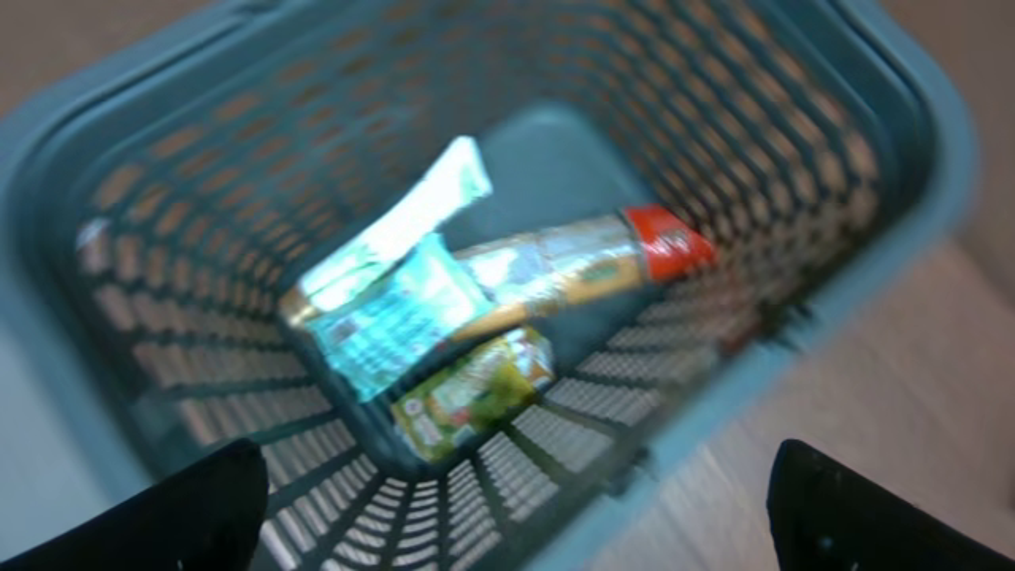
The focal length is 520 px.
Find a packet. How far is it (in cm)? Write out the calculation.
Pixel: (463, 398)
Endpoints: (406, 437), (549, 343)
Size in pixels = sqrt((549 - 406)^2 + (437 - 343)^2) = 171 px
True size ≈ 14.1 cm
Depth = focal length * true size / size in pixels = 520 * 14.1 / 171 = 42.9 cm
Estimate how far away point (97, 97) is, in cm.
22.9
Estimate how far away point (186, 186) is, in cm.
29.8
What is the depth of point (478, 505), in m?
0.311
